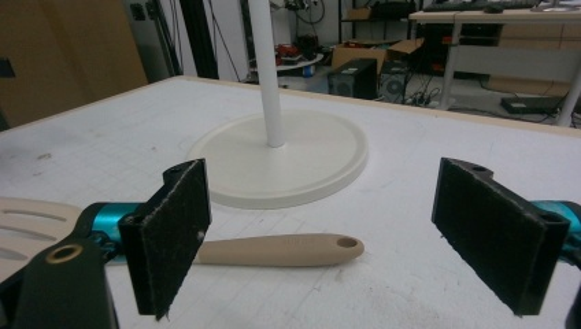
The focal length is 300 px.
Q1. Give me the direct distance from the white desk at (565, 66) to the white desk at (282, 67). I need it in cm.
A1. It's about 210.7cm.

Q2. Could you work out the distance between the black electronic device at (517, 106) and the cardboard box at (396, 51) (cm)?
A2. Close to 95.2cm.

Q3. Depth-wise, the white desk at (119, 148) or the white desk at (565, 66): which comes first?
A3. It's the white desk at (119, 148).

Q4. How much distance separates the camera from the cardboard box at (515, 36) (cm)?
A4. 182.1cm or so.

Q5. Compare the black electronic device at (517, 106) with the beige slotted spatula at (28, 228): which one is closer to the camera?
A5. The beige slotted spatula is closest.

